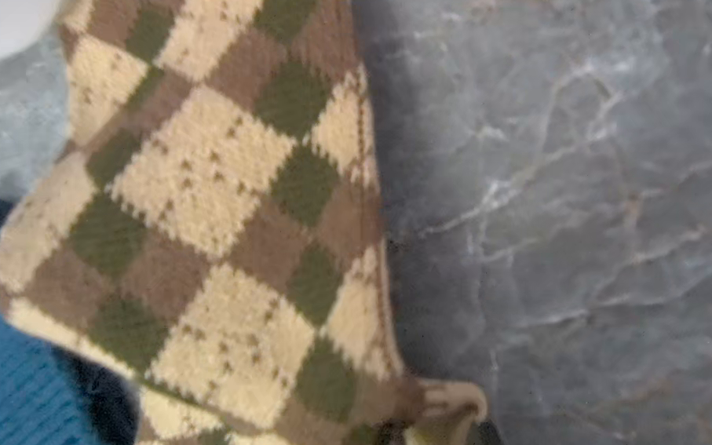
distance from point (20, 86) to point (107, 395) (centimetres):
7.6
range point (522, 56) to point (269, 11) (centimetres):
4.7
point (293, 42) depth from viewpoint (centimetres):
9.6
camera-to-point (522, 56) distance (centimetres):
8.5
